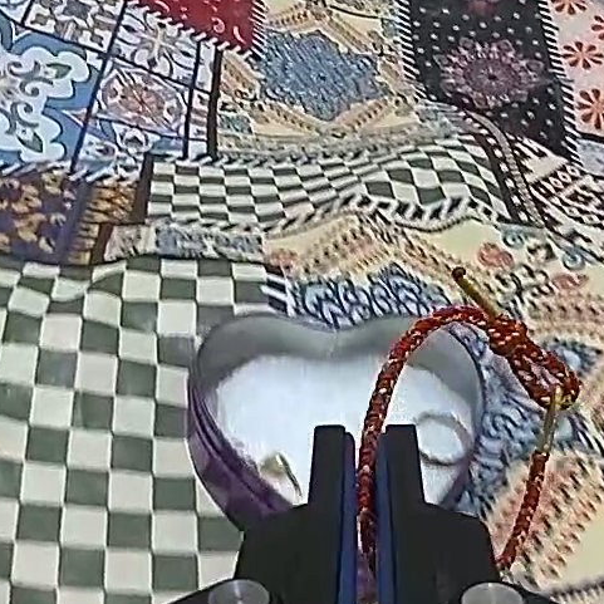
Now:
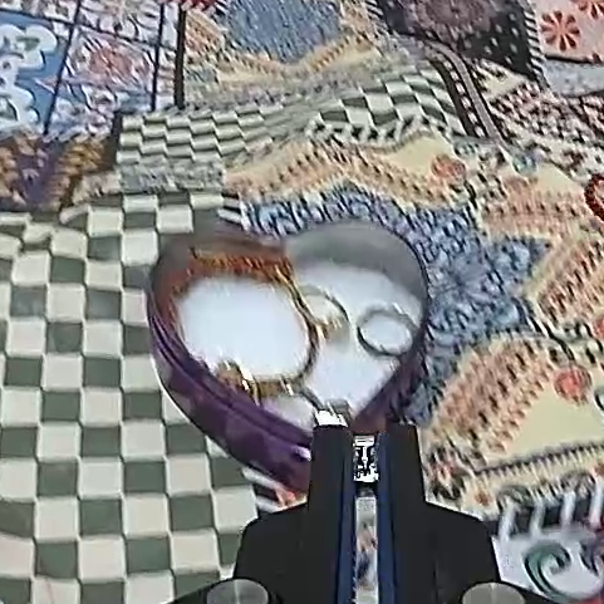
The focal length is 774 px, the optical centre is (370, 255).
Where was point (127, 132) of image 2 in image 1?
[158, 180]
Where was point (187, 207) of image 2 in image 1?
[229, 279]
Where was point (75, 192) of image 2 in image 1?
[107, 246]
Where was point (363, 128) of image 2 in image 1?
[409, 205]
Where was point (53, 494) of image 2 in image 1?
[76, 584]
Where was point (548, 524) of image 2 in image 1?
out of view
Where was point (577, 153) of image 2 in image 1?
out of view
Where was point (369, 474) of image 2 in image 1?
on the gripper
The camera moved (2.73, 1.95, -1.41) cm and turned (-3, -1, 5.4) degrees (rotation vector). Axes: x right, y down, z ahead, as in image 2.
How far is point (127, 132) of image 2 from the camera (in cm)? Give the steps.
Same point in image 1: (158, 180)
Lens distortion: too large to triangulate
Depth by eye ≈ 45.5 cm
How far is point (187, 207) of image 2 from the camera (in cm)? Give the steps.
Same point in image 1: (229, 279)
Lens distortion: small
Corrected for the turn = (229, 279) rotated by (3, 1, -5.4) degrees = (244, 251)
Parallax in x = 244 - 187 = 57 px
Pixels from centre = 244 - 370 = -126 px
Depth = (focal length × move right - pixels from centre × move ahead) / parallax = (774 × 2.73 - (-126) × (-1.41)) / 57 = (2113.02 - 177.66) / 57 = 1935.36 / 57 = 34.0 cm
